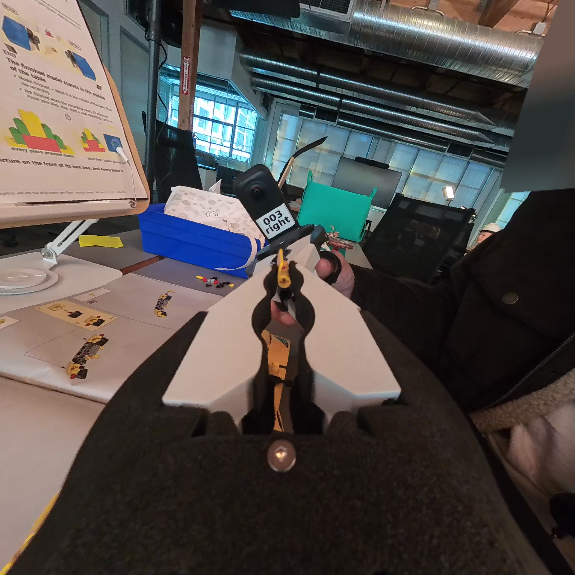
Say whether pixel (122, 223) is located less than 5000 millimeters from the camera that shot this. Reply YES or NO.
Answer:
YES.
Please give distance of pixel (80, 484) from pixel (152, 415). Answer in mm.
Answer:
16
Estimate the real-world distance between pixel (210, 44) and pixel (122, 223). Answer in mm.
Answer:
4575
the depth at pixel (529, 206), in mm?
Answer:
295
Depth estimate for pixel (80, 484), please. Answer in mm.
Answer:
49
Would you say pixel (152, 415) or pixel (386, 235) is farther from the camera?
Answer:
pixel (386, 235)
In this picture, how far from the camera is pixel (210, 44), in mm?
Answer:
4466
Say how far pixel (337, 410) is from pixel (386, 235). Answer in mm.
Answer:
1469
